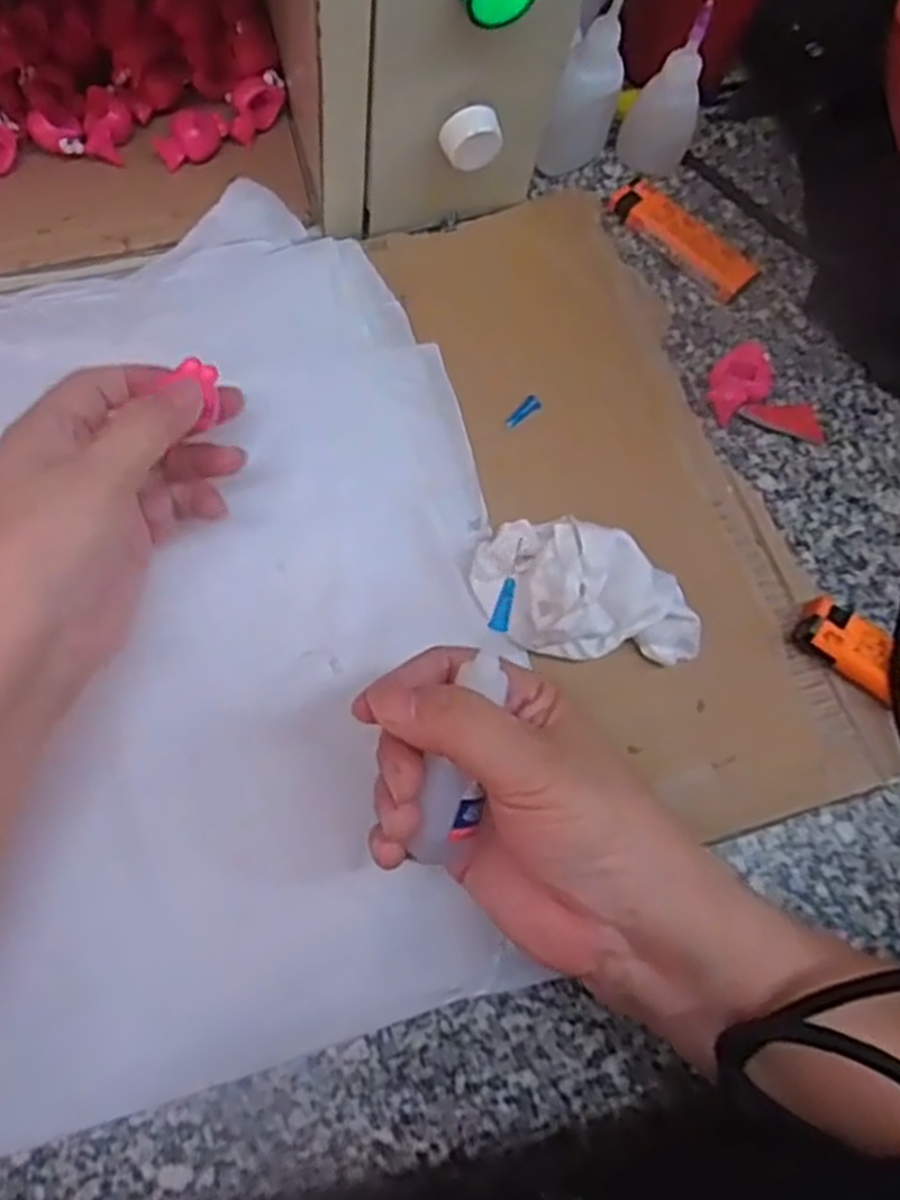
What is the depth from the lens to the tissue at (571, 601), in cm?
34.6
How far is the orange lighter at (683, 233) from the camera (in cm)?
44.9
